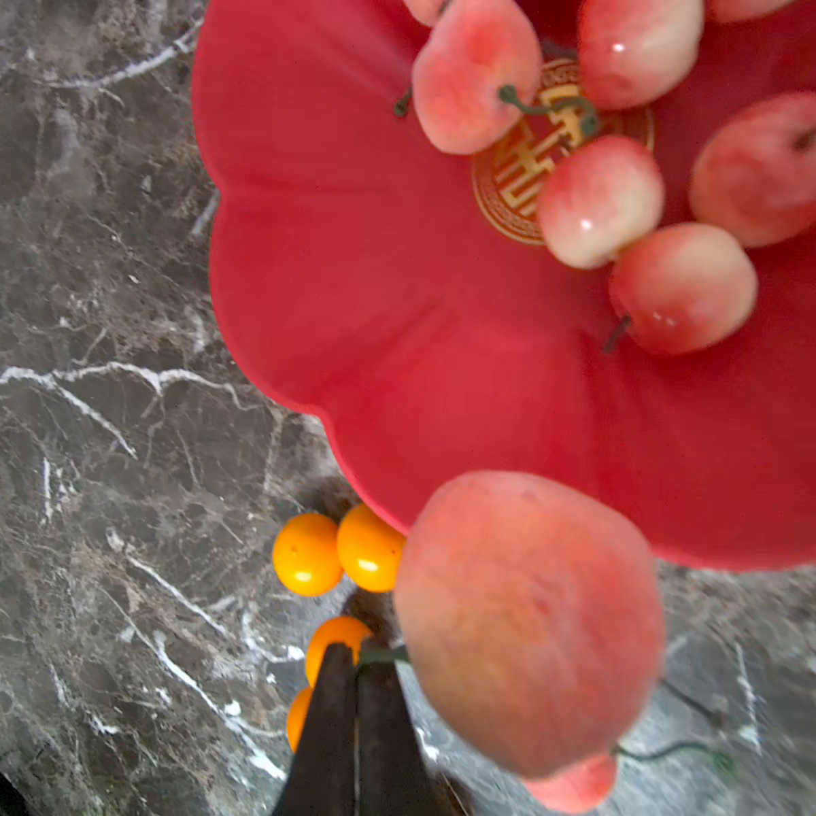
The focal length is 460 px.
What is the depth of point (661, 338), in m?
0.133
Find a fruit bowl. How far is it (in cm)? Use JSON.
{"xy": [402, 318], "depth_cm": 18.7}
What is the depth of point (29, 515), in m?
0.329
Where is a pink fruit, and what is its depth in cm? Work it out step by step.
Position in the image: (778, 168)
Endpoints: (746, 108), (807, 228)
Size in pixels = sqrt((807 - 746)^2 + (228 - 108)^2) = 135 px
Actual size: about 3.3 cm
Distance from the camera = focal length * actual size / size in pixels = 460 * 3.3 / 135 = 11.2 cm
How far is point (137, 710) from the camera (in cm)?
29.1
